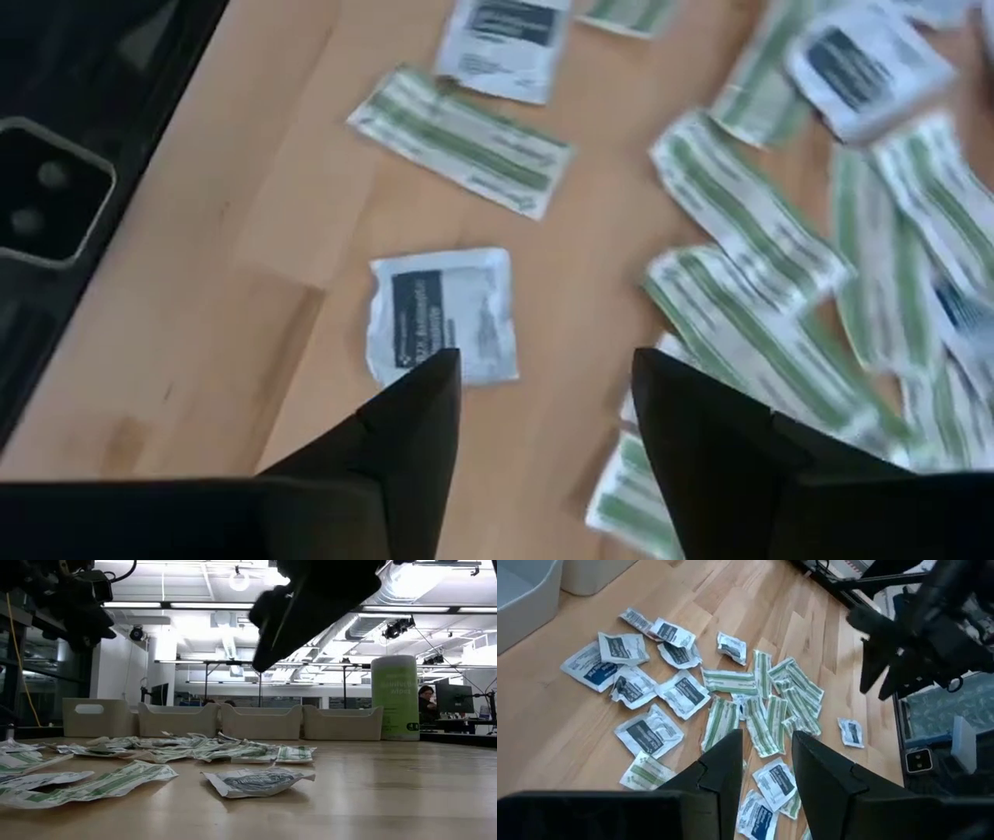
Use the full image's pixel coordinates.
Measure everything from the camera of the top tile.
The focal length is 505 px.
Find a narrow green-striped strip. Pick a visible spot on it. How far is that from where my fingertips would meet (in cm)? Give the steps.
Where the fingertips would meet: pixel (554, 365), depth ≈ 10.9 cm
Narrow green-striped strip: pixel (457, 143), depth ≈ 20.6 cm
Ahead = object depth - fingertip depth = 20.6 - 10.9 = 9.7 cm
Right of the fingertips ≈ -3.0 cm
Down from the fingertips ≈ -7.4 cm
Total distance = √(ahead² + right² + down²) = √(9.7² + (-3.0)² + (-7.4)²) = 12.6 cm
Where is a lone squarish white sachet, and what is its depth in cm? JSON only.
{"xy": [440, 316], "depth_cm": 19.1}
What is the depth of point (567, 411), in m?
0.18
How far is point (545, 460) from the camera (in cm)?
18.0
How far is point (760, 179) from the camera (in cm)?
19.7
